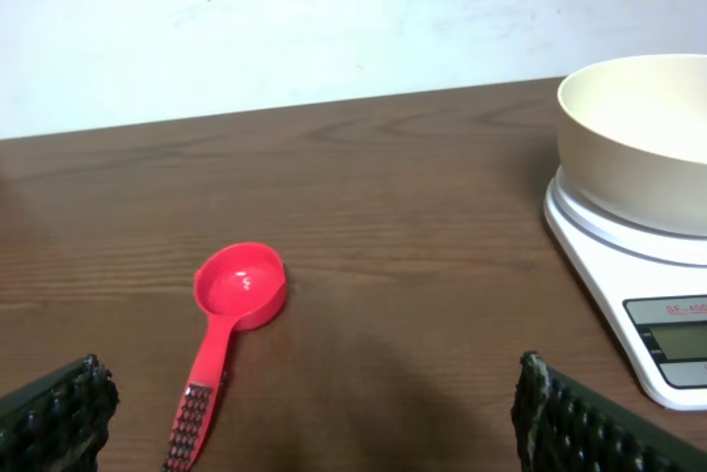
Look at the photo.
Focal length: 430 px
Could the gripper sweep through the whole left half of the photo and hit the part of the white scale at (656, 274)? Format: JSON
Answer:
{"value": "no"}
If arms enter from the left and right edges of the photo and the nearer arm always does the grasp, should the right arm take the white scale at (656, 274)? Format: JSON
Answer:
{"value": "yes"}
